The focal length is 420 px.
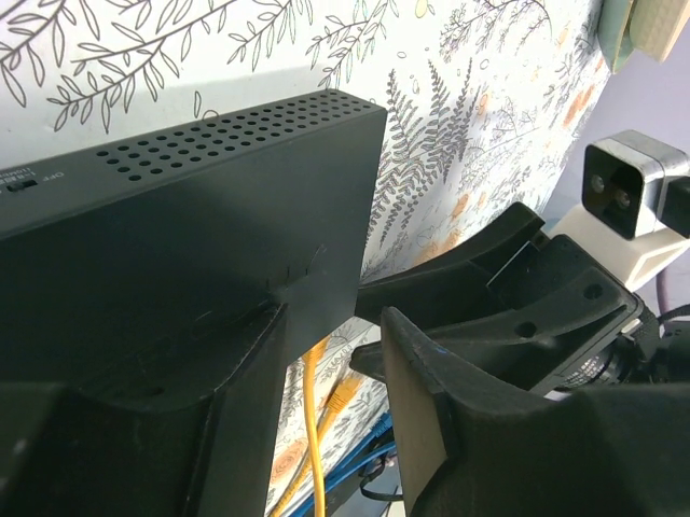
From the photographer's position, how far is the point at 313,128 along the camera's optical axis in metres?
0.119

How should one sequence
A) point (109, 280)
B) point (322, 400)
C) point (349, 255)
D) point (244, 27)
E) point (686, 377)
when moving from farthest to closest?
1. point (322, 400)
2. point (686, 377)
3. point (349, 255)
4. point (244, 27)
5. point (109, 280)

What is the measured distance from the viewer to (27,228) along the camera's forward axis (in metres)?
0.073

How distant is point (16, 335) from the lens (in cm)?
8.0

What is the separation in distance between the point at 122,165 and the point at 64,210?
19 mm

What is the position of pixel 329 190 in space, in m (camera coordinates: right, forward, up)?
(-0.002, 0.137, 0.023)

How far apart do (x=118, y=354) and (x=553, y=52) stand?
34.9 cm

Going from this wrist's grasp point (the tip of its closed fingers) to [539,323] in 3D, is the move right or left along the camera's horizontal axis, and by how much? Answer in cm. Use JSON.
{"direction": "right", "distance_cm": 9.2}

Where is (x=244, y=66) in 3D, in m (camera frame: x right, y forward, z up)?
(-0.026, 0.120, 0.056)

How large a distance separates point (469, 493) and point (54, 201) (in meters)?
0.086

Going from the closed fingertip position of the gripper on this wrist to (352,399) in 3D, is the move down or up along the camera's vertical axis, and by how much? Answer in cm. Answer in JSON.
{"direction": "down", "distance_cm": 9.4}

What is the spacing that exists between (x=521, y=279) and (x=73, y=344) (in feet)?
0.690

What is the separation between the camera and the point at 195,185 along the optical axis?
9.6cm

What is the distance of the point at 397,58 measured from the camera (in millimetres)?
171

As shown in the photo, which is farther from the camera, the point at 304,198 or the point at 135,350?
the point at 304,198

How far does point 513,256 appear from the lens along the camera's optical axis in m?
0.233

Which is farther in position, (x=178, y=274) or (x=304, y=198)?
(x=304, y=198)

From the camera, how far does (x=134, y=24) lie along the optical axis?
93 mm

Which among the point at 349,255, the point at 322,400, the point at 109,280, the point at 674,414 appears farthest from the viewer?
the point at 322,400

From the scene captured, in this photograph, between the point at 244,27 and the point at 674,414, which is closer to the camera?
the point at 674,414

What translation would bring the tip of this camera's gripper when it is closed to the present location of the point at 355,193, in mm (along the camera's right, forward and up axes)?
(8, 1, 43)

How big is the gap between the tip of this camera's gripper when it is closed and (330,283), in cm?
2.3

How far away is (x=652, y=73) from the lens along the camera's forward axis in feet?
1.684

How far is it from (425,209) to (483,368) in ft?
0.349

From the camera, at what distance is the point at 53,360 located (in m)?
0.089

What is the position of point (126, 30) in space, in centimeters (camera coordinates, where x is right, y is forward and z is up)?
(-4.7, 9.3, 5.1)

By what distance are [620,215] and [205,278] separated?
198 mm
